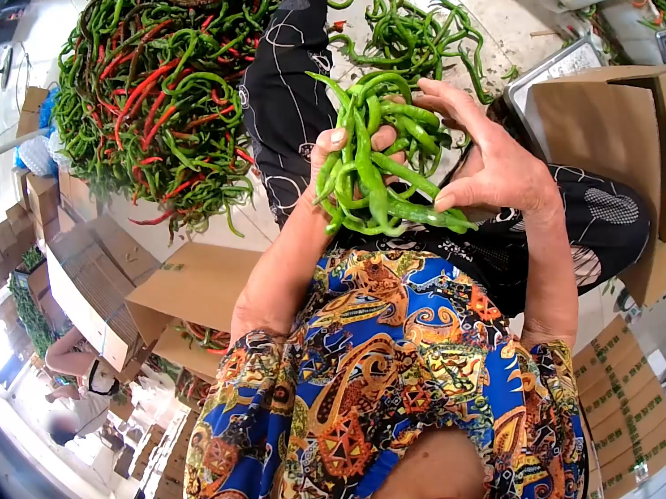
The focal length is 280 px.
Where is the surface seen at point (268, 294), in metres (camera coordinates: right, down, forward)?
(-0.084, 0.059, 0.346)

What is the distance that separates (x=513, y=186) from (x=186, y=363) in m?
0.877

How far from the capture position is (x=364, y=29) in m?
0.457

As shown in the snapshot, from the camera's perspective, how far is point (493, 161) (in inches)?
7.52

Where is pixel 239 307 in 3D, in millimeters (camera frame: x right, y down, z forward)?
(-129, 80, 358)

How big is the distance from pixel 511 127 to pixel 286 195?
53.1 centimetres

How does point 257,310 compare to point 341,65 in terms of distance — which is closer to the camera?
point 257,310

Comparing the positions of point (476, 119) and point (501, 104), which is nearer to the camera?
point (476, 119)

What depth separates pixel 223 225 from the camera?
30.38 inches

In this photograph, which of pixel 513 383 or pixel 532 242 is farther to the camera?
pixel 532 242

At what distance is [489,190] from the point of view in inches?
7.54

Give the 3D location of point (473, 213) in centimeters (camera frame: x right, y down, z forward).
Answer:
(34.8, -8.8, 61.4)

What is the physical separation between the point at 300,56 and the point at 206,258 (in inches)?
23.19

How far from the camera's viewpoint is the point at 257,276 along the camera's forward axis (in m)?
0.350

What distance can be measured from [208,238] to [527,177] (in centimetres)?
84.3

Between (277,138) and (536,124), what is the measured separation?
19.75 inches

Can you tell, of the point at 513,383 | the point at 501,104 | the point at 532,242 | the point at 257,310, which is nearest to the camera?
the point at 513,383

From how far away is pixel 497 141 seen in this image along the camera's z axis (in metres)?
0.187

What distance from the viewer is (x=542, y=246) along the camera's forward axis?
221mm

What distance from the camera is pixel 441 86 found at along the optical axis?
20.1cm

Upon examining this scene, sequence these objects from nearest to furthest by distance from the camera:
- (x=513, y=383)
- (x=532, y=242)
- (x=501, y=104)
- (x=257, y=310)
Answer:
(x=513, y=383)
(x=532, y=242)
(x=257, y=310)
(x=501, y=104)

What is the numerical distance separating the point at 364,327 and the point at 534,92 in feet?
1.760

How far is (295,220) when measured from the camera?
0.345m
